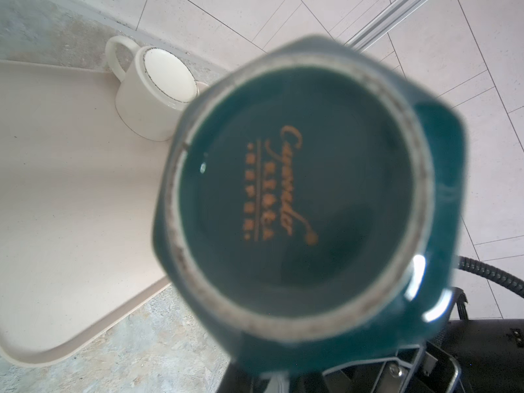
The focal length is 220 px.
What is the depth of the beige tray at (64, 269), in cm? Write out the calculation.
Physical size ≈ 29.9 cm
Edge pixels: (68, 68), (68, 355)
Size in pixels = 355 − 68 = 287 px
Distance = focal length × physical size / size in pixels = 220 × 29.9 / 287 = 22.9 cm
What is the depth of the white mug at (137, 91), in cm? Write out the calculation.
Physical size ≈ 9.9 cm
Edge pixels: (120, 116), (166, 51)
Size in pixels = √((166 − 120)² + (116 − 51)²) = 80 px
Distance = focal length × physical size / size in pixels = 220 × 9.9 / 80 = 27.2 cm
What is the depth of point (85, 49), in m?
0.294
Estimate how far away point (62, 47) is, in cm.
27.4
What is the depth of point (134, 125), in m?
0.297
